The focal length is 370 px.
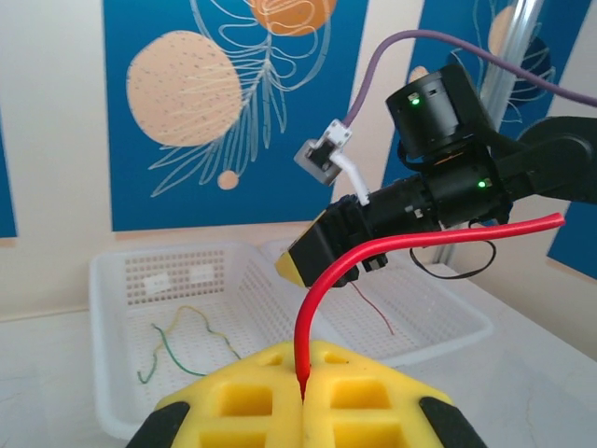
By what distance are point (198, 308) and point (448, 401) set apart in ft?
2.022

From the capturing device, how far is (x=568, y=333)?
0.750 m

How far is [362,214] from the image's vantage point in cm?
31.0

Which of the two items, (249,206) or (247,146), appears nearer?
(247,146)

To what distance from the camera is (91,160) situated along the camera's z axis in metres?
0.536

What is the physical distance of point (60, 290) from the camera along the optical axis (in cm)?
58.7

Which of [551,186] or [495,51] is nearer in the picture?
[551,186]

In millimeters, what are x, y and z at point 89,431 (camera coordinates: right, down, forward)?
(-237, 235, 410)

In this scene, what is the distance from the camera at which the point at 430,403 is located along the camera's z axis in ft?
0.204

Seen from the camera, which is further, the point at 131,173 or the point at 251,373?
the point at 131,173

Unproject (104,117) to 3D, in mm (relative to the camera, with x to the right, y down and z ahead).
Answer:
(-280, -152, 522)

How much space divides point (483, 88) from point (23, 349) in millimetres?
1010

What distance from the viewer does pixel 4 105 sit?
0.466 metres

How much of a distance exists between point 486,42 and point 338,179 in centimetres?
45.1

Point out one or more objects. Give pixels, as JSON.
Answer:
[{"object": "red cable", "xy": [321, 280]}, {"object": "thin red wire", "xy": [381, 315]}]

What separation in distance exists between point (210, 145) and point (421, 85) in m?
0.401

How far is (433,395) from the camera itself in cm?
6.5

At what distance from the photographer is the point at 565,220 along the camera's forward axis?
0.749 m
